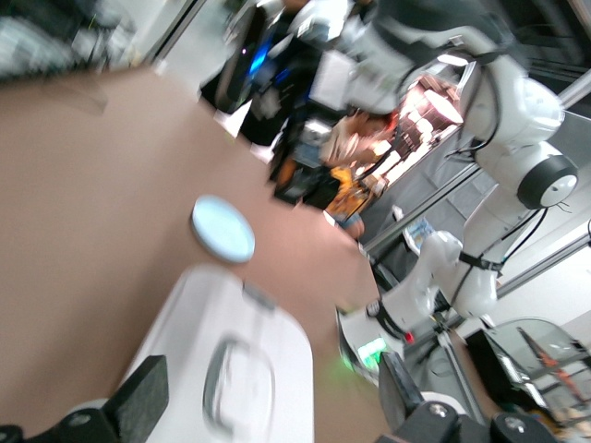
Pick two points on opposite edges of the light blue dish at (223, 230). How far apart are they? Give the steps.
Actual span ≈ 19.1 cm
Opposite edges: (195, 203), (250, 257)
Apparent span = sqrt((250 - 195)^2 + (257 - 203)^2) = 77 px
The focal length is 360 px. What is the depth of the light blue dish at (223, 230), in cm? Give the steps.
Depth = focal length * actual span / apparent span = 360 * 19.1 / 77 = 89.3 cm
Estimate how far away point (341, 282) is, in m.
1.28
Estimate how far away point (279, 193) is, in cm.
43.8
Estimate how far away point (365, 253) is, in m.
1.73
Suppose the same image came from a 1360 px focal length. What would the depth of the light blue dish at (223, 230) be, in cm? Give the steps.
Depth = focal length * actual span / apparent span = 1360 * 19.1 / 77 = 337.4 cm
